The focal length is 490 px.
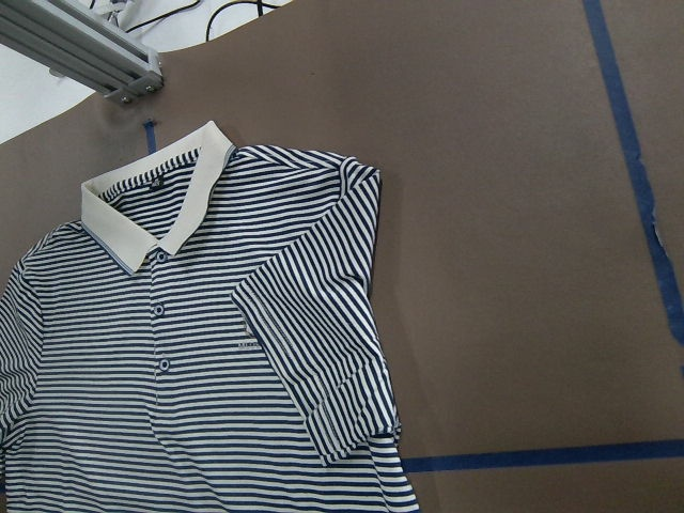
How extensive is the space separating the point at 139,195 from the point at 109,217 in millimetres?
38

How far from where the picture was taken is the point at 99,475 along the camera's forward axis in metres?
0.465

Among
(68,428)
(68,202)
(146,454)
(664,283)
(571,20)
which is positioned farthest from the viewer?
(68,202)

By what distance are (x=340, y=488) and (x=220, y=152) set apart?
0.297 metres

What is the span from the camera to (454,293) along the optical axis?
0.353m

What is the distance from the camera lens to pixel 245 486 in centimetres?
39.8

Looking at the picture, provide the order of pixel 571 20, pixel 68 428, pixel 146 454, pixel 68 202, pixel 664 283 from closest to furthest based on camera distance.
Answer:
pixel 664 283 < pixel 571 20 < pixel 146 454 < pixel 68 428 < pixel 68 202

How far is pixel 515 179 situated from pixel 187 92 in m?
0.326

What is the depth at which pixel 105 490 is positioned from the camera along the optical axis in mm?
460

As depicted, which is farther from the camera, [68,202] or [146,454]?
[68,202]

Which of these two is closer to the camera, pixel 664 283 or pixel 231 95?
pixel 664 283

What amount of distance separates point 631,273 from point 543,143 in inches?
4.04

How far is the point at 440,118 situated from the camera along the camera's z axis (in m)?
0.375

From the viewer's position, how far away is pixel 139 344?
46.4 centimetres

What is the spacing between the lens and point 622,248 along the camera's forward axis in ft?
1.024

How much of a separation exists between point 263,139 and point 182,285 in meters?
0.152

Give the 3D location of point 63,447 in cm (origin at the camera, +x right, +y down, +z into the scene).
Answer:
(-27.7, 19.1, 48.8)

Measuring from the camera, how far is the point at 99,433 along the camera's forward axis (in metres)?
0.471

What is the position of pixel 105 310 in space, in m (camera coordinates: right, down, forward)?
(-0.236, 0.055, 0.489)

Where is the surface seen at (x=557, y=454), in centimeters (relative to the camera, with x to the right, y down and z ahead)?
(13.5, 12.6, 31.2)

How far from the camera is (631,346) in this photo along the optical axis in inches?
11.92

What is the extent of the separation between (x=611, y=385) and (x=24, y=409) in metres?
0.552

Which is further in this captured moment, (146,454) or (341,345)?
(146,454)
